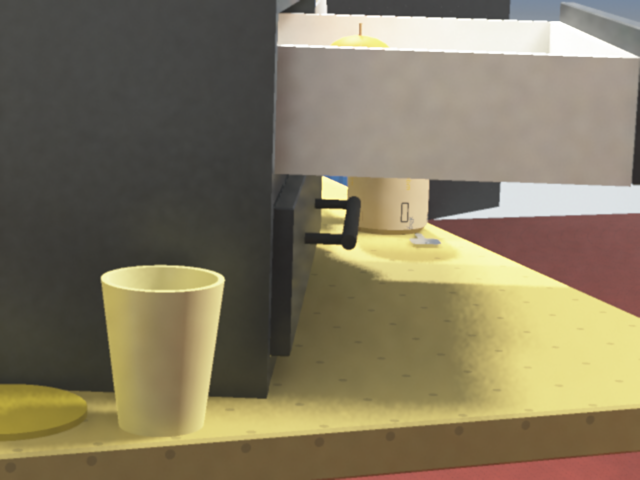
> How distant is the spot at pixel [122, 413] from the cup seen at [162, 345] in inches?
2.0 inches.
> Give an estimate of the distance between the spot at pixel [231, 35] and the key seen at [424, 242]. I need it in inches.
21.4 inches.
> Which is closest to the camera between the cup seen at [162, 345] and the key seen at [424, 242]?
The cup.
